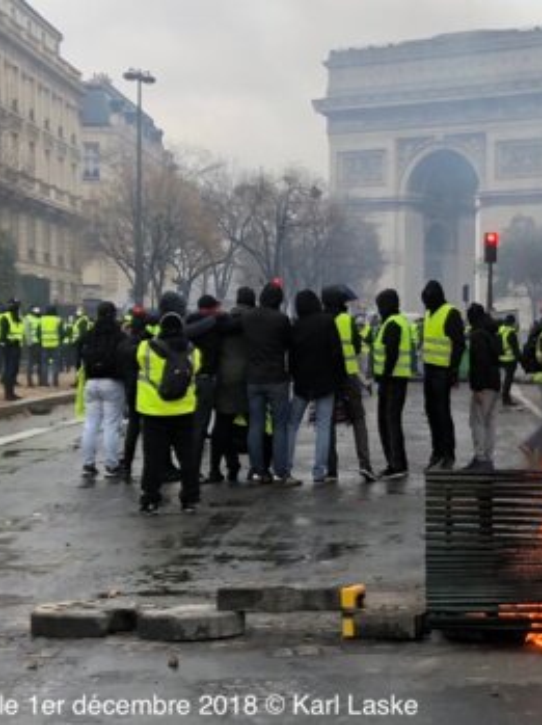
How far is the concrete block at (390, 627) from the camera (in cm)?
695.3
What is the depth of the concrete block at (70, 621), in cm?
697.7
